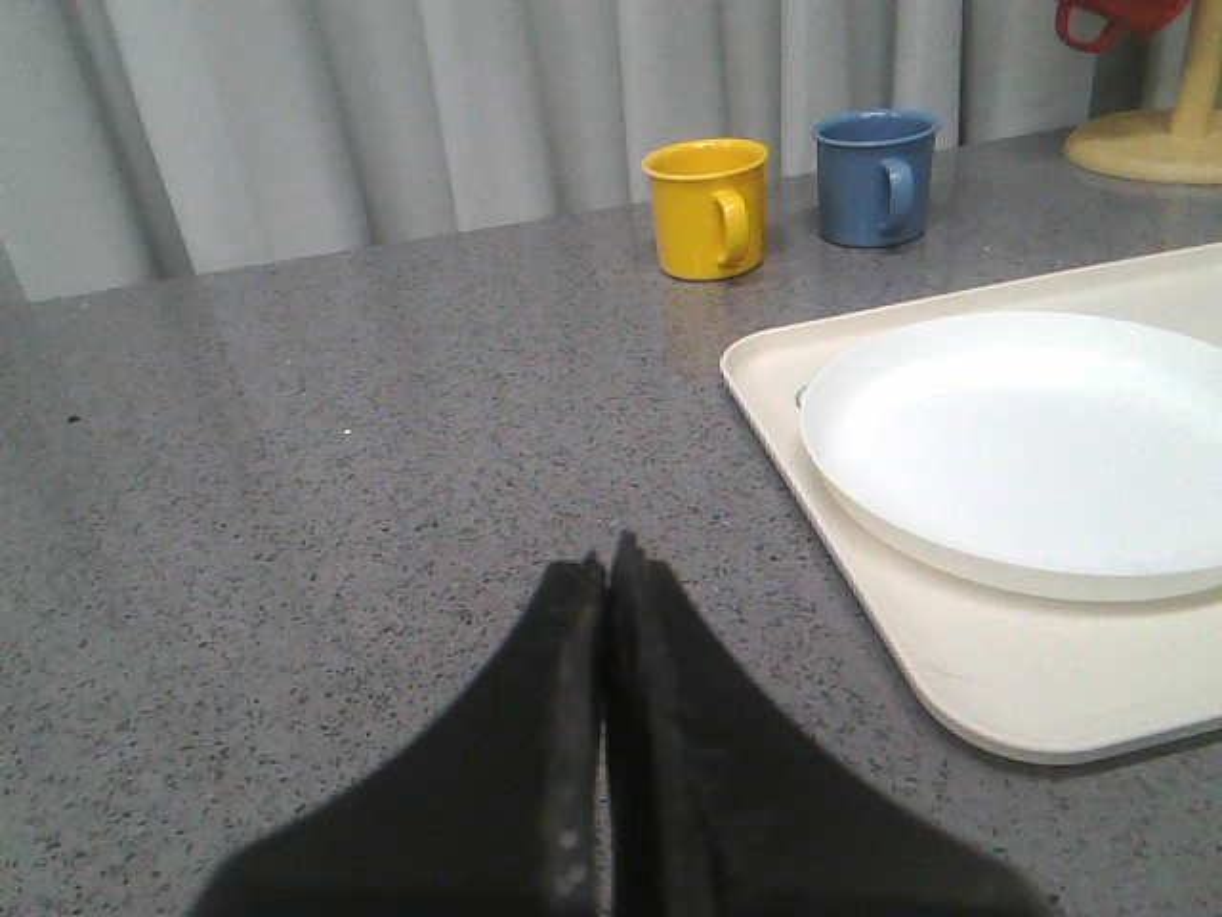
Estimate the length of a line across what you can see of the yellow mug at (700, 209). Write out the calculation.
Real size ≈ 6.7 cm
Edges: (654, 214), (765, 203)
Apparent size = √((765 − 654)² + (214 − 203)²) = 112 px
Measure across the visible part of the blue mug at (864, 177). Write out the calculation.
Real size ≈ 6.6 cm
Edges: (818, 177), (928, 177)
Apparent size = 928 − 818 = 110 px
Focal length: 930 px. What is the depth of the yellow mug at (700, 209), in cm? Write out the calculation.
Distance = focal length × real size ÷ apparent size = 930 × 6.7 ÷ 112 = 55.6 cm
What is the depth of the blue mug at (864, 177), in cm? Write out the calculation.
Distance = focal length × real size ÷ apparent size = 930 × 6.6 ÷ 110 = 55.8 cm
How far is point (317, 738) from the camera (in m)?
0.299
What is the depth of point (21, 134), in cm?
64.6
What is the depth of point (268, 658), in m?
0.334
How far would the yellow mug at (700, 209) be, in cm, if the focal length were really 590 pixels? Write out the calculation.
Distance = focal length × real size ÷ apparent size = 590 × 6.7 ÷ 112 = 35.3 cm
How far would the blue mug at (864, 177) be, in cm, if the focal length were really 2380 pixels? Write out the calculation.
Distance = focal length × real size ÷ apparent size = 2380 × 6.6 ÷ 110 = 142.8 cm
